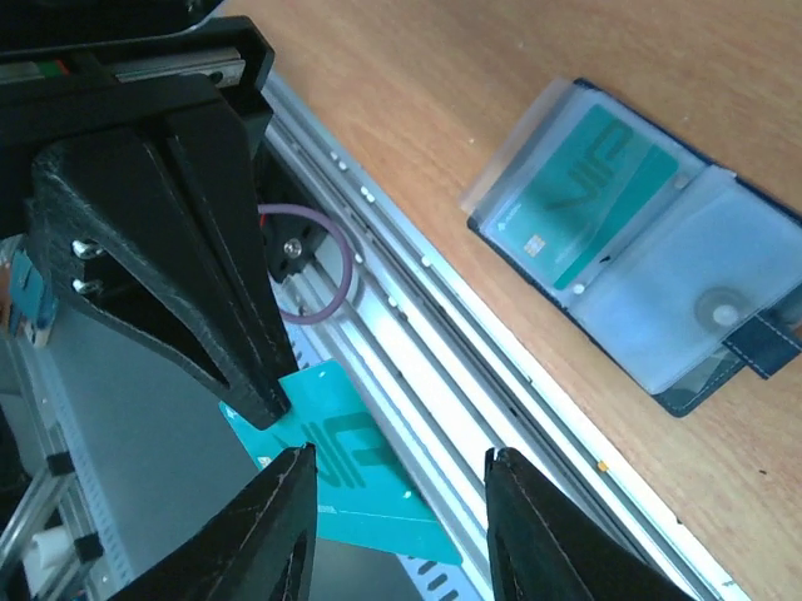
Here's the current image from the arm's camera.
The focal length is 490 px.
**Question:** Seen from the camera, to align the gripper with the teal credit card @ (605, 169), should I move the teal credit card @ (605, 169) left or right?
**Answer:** left

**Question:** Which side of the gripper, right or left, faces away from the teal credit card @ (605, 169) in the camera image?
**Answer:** left

